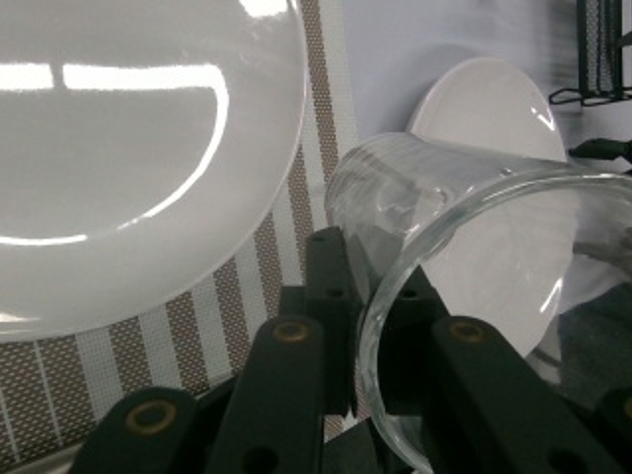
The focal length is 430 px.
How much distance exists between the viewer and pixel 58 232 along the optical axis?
0.14m

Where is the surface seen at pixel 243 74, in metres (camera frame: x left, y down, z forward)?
(0.031, -0.071, 0.186)

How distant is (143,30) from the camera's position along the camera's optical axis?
0.535 ft

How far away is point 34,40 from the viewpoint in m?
0.14

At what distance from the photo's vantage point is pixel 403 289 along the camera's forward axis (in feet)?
0.28

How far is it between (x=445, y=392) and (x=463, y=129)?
246mm

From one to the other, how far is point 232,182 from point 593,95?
338 millimetres

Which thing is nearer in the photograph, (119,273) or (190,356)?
(119,273)

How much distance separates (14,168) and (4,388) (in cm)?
7.4

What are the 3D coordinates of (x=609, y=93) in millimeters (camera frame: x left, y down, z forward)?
(-259, -127, 378)

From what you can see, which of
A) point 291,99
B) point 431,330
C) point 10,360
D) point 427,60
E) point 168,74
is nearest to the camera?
point 431,330

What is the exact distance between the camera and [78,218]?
0.490ft

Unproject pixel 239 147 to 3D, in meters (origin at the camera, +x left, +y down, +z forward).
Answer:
(0.033, -0.039, 0.184)

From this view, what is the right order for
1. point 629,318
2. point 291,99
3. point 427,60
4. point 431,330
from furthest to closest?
point 427,60 > point 291,99 > point 629,318 > point 431,330

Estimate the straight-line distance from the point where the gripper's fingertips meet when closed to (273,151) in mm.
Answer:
90

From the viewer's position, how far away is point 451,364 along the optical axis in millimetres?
65

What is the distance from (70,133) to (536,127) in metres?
0.31

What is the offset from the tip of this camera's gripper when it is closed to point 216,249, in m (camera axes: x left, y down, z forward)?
(0.048, -0.002, 0.056)

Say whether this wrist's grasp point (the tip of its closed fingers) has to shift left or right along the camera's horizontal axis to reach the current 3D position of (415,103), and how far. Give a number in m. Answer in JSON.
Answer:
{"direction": "right", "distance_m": 0.054}

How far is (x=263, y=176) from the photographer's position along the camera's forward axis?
184 mm

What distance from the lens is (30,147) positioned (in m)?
0.14

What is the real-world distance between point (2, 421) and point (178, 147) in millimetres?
115

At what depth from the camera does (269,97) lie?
188 mm

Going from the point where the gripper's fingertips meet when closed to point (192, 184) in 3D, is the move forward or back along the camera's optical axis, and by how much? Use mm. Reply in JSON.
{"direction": "forward", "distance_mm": 60}

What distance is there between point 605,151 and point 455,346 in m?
0.40

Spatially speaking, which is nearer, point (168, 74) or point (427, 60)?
point (168, 74)

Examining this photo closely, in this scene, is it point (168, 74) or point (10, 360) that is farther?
point (168, 74)
